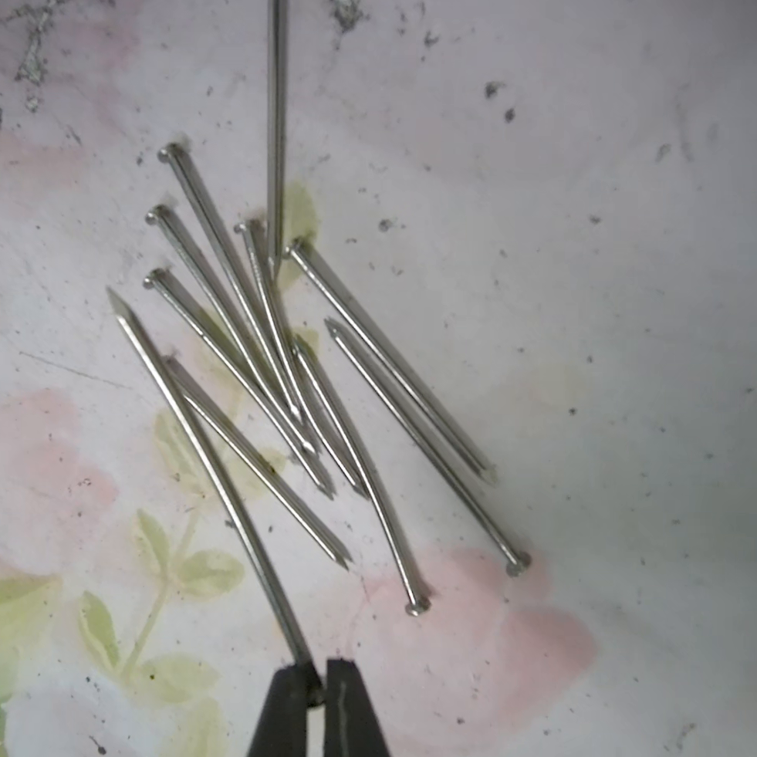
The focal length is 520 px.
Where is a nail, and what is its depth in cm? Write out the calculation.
Position in the image: (515, 556)
Edge pixels: (338, 324), (523, 570)
Size in pixels = √((523 − 338)² + (570 − 324)²) = 308 px
Physical size ≈ 7.4 cm
Distance = focal length × physical size / size in pixels = 520 × 7.4 / 308 = 12.5 cm
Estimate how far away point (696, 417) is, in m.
0.114
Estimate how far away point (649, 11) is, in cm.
10.4
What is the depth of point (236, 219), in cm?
13.6
